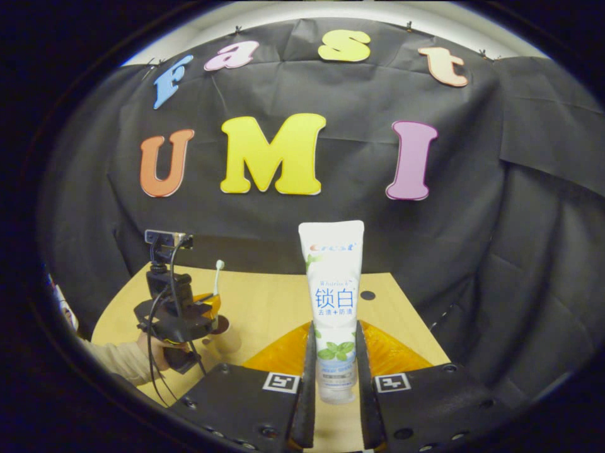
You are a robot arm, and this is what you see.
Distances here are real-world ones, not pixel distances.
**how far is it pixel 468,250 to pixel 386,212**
Roughly 428 millimetres.

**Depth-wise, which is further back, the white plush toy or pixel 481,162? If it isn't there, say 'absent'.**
absent

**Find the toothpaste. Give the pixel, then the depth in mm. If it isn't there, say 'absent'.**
332,302, 113 millimetres

